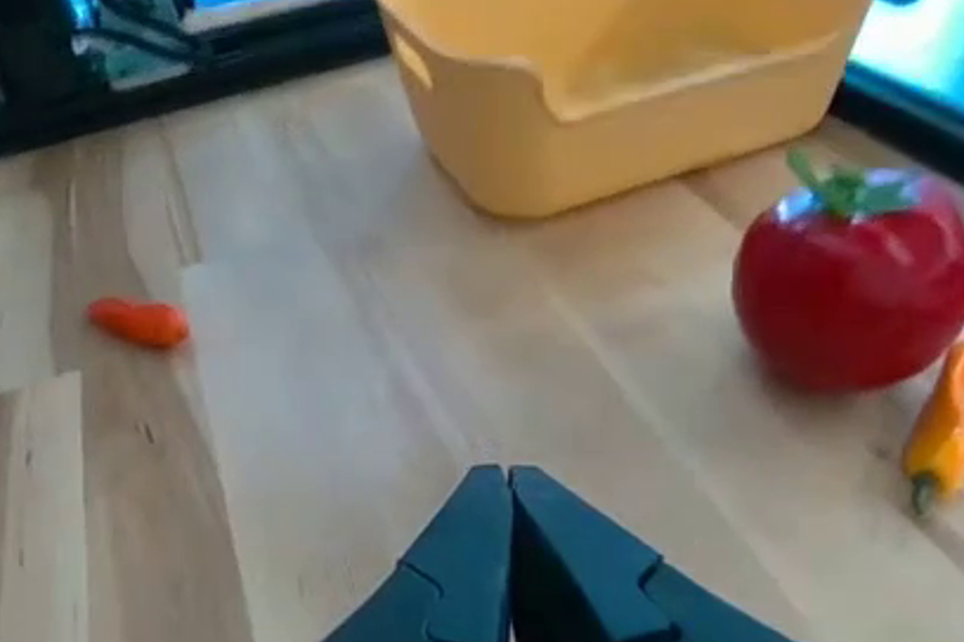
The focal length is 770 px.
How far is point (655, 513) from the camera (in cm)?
22.1
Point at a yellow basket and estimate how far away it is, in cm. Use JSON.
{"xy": [615, 60], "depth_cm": 42.5}
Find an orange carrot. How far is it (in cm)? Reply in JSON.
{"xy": [150, 326], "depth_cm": 29.7}
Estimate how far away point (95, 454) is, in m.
0.264
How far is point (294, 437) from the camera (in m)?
0.259
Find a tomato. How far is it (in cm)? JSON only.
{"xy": [858, 258], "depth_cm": 20.7}
